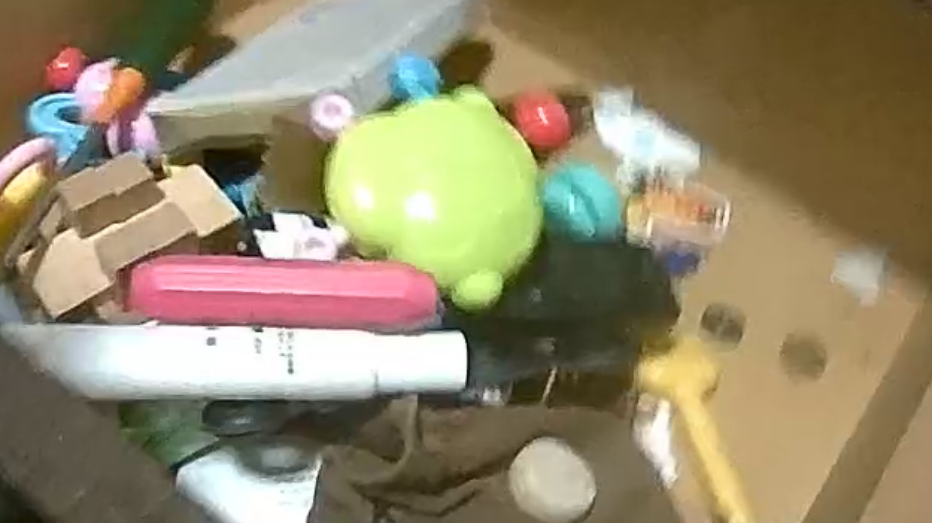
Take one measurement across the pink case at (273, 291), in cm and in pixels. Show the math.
True span ~ 8.4 cm
Edge pixels: (127, 287), (437, 297)
Span in the image = sqrt((437 - 127)**2 + (297 - 287)**2) = 310 px
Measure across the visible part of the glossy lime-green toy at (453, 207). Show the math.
True span ~ 5.9 cm
Edge pixels: (374, 114), (510, 274)
Span in the image = sqrt((510 - 374)**2 + (274 - 114)**2) = 210 px
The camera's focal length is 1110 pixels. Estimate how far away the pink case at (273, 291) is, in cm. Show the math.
Distance from the camera = focal length * true span / span in the image = 1110 * 8.4 / 310 = 30.1 cm
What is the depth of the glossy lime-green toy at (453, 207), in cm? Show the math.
Distance from the camera = focal length * true span / span in the image = 1110 * 5.9 / 210 = 31.2 cm
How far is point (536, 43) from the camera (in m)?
0.444
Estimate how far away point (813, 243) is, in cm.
41.1
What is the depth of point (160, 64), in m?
0.395
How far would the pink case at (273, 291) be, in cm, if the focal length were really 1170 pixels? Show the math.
Distance from the camera = focal length * true span / span in the image = 1170 * 8.4 / 310 = 31.7 cm
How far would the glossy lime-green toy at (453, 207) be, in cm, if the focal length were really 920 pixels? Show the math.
Distance from the camera = focal length * true span / span in the image = 920 * 5.9 / 210 = 25.8 cm
